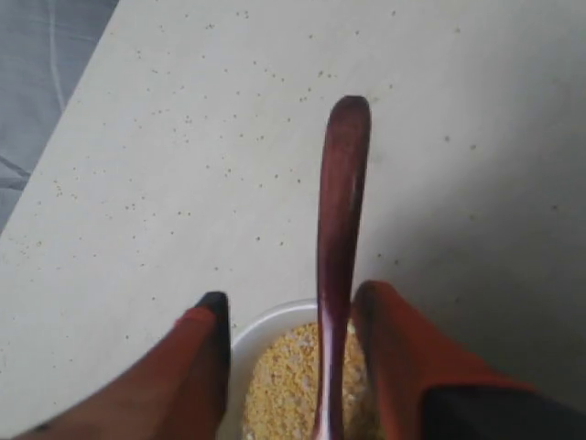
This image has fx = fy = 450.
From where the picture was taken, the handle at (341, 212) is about 5.0 inches away.
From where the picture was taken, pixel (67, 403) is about 13.0 inches away.
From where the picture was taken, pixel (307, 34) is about 8.7 inches away.
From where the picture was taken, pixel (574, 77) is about 6.1 inches away.
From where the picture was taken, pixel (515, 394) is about 2.7 inches away.
